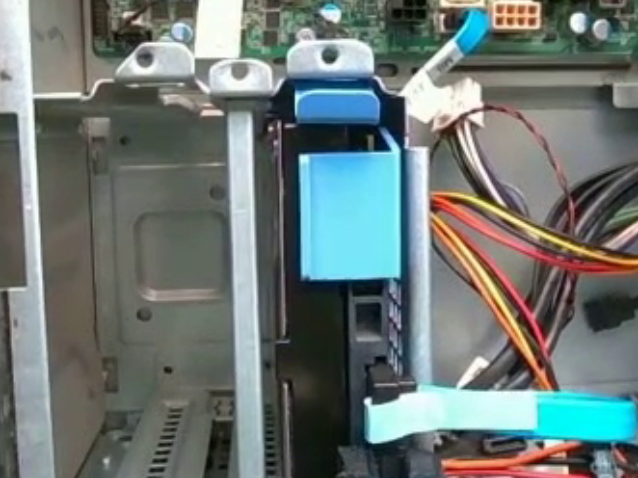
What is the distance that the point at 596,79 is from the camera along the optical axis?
0.305m

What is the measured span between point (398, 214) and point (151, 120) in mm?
168

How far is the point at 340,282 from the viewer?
16.0 centimetres

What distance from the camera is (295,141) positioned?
0.507 feet

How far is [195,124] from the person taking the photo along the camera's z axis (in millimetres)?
299

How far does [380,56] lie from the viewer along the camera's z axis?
28.9 centimetres

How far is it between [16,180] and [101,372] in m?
0.175

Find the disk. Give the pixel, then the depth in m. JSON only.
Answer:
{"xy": [351, 216], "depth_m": 0.155}

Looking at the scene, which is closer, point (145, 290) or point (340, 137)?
point (340, 137)

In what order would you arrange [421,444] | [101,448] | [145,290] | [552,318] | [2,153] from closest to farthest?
1. [2,153]
2. [421,444]
3. [552,318]
4. [101,448]
5. [145,290]

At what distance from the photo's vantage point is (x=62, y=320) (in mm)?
248

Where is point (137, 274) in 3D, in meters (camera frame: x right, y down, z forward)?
(-0.072, 0.014, 0.307)

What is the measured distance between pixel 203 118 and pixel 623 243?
0.564ft

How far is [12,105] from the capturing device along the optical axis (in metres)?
0.137

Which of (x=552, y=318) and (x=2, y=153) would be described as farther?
(x=552, y=318)

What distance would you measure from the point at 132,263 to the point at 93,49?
0.277 feet

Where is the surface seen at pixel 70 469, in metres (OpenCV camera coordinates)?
(-0.075, 0.069, 0.235)

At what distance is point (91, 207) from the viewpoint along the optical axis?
301 millimetres
